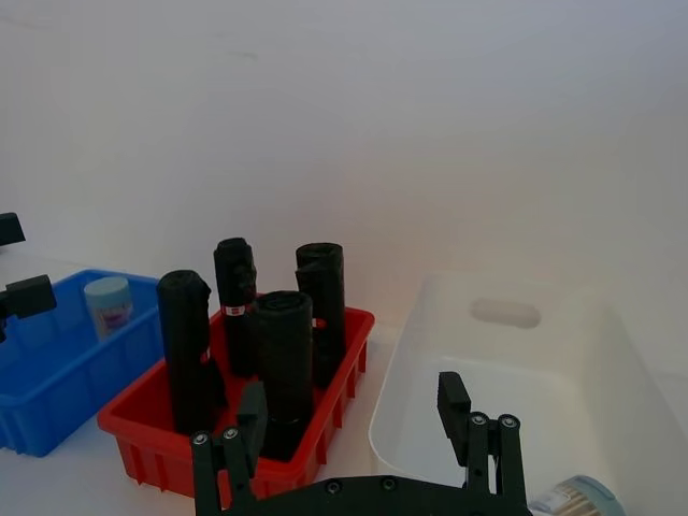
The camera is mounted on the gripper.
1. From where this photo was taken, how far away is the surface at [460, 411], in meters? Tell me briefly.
I'd say 0.148 m.
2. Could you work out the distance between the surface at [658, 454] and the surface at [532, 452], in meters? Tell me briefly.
That's roughly 0.115 m.
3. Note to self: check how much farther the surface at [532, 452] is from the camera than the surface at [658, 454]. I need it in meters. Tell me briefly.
by 0.097 m
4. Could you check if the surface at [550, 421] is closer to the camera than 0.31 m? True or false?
false
